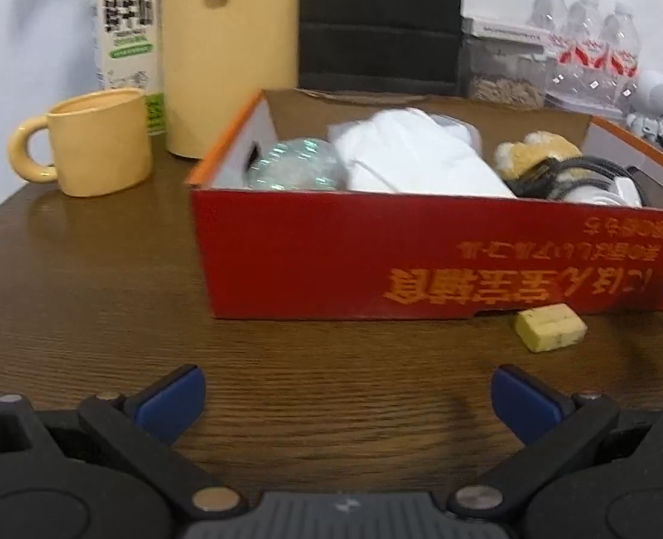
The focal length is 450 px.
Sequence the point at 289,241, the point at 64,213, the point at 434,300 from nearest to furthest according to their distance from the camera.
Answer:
the point at 289,241
the point at 434,300
the point at 64,213

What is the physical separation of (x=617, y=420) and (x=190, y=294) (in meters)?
0.21

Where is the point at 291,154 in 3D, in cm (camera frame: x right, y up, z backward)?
(-2.4, 6.8, -26.0)

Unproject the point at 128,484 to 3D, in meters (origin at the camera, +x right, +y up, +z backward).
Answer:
(-0.032, -0.034, -0.060)

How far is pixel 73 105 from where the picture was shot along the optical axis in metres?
0.36

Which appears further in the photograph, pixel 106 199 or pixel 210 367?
pixel 106 199

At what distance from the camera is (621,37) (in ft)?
1.68

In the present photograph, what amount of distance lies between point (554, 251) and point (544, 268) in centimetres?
1.1

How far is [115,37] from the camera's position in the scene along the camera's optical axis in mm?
413

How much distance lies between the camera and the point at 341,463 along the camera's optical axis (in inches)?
6.10

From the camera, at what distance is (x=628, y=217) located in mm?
185

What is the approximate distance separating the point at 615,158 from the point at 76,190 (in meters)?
0.48

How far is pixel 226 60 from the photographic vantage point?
361 mm

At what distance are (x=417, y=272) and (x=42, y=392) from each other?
184 mm

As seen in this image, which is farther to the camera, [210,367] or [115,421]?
[210,367]

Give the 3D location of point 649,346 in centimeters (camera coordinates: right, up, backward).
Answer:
(17.5, -4.4, -20.1)

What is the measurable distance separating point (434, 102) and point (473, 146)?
148mm

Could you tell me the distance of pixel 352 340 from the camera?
0.21m

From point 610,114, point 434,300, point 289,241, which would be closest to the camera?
point 289,241

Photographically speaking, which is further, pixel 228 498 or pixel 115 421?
pixel 115 421

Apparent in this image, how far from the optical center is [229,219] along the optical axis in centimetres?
18.6

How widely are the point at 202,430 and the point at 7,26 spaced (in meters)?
0.79

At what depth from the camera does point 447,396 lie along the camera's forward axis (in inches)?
7.14
